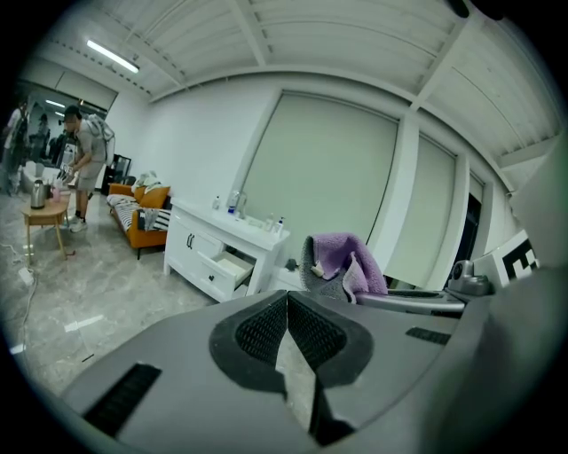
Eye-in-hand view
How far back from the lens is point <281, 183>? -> Looks like 57 inches.
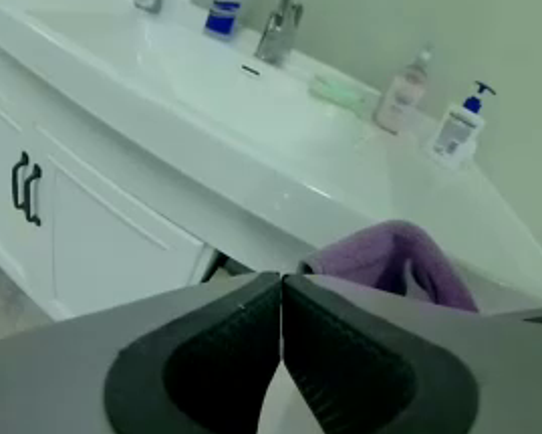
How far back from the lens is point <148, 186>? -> Looks like 13 inches.
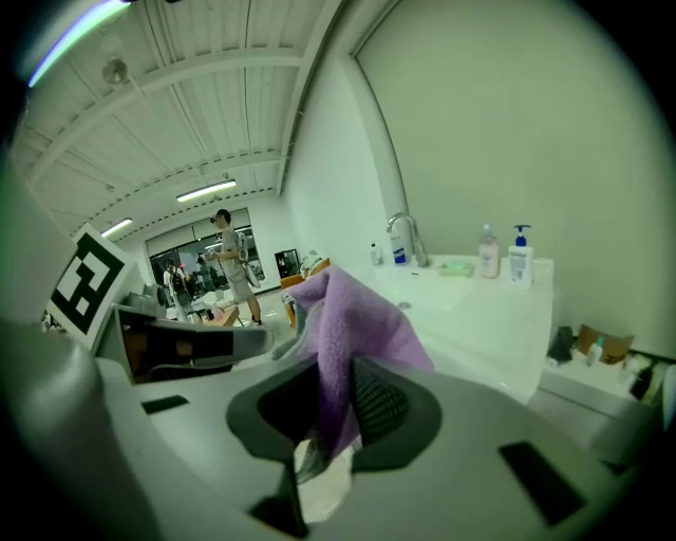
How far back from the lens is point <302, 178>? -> Looks like 84 inches.
